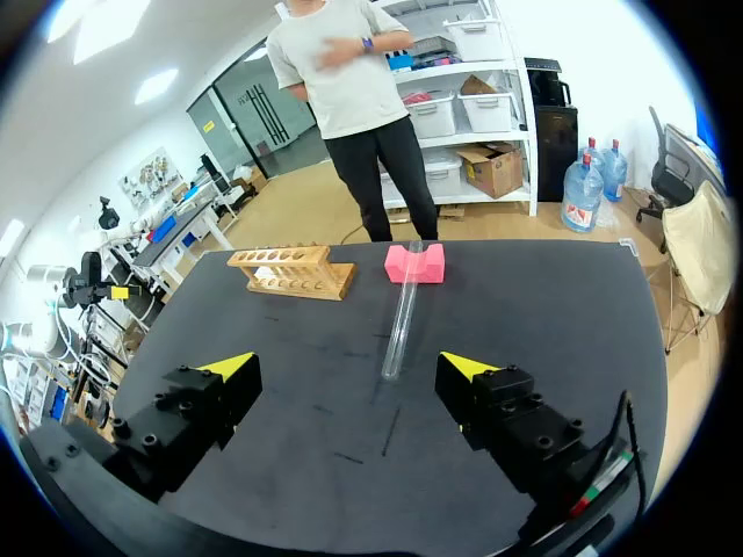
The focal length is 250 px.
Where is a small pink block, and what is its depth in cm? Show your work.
Pixel: (426, 266)
Edges: (386, 263), (444, 263)
Apparent size = 444 - 386 = 58 px
True size ≈ 8.2 cm
Distance from the camera = focal length * true size / apparent size = 250 * 8.2 / 58 = 35.3 cm
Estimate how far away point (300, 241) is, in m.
2.110
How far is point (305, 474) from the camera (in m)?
0.207
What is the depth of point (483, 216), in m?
1.454
